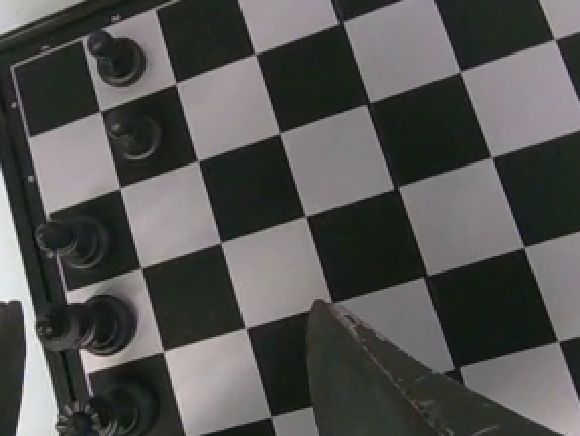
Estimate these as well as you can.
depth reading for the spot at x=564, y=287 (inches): 11.8
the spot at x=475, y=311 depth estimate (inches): 11.9
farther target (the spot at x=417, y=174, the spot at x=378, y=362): spot at x=417, y=174
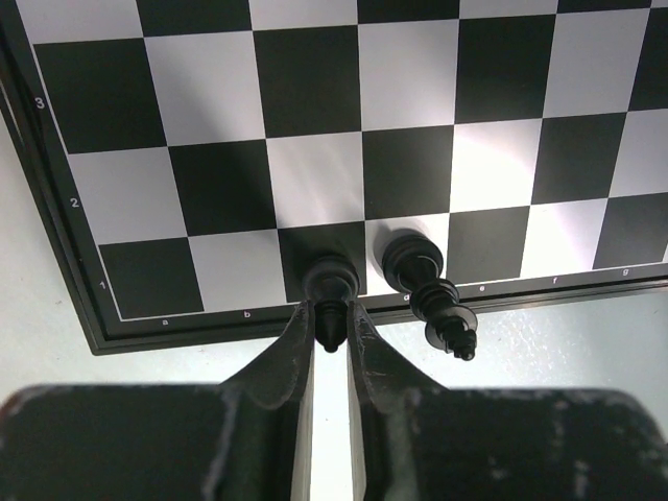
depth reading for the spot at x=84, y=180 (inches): 5.8
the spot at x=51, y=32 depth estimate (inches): 5.1
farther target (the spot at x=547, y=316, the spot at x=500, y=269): spot at x=547, y=316
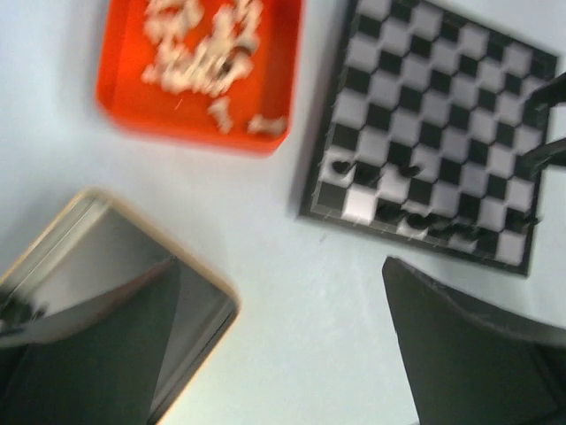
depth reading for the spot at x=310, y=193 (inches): 15.0
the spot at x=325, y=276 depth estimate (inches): 15.8
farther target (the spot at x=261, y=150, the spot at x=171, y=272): spot at x=261, y=150
